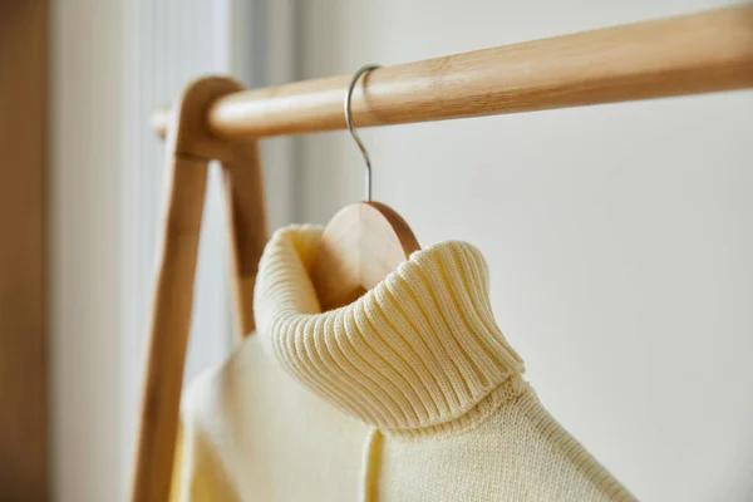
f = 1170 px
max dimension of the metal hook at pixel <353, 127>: 7.6 centimeters
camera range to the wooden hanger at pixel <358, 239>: 71.4 centimeters
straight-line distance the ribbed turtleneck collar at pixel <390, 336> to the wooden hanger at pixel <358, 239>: 9.6 centimeters
